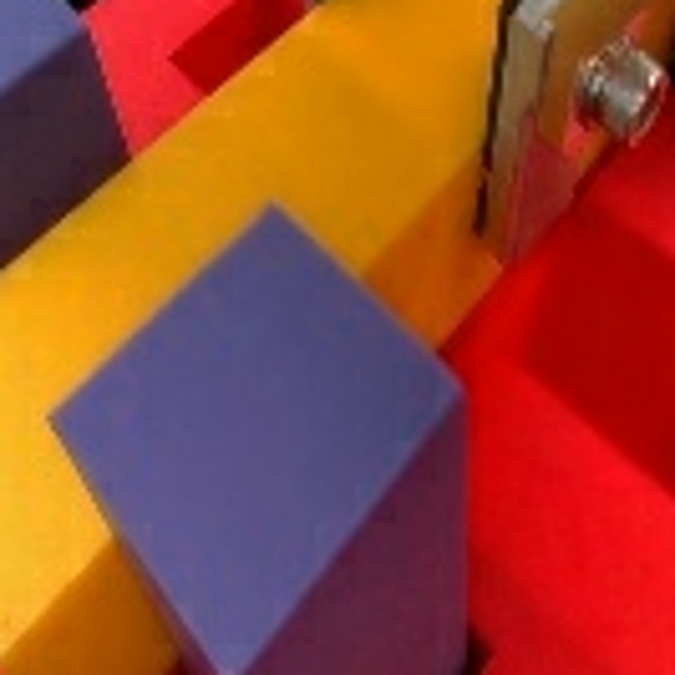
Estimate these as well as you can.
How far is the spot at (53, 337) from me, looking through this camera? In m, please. Around 0.109 metres
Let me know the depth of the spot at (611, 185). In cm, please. Around 16.0 centimetres
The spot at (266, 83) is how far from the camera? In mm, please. Around 130 millimetres
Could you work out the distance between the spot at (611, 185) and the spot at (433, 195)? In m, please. Around 0.060 metres
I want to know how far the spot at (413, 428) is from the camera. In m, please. Around 0.074 metres
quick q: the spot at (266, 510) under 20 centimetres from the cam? Yes
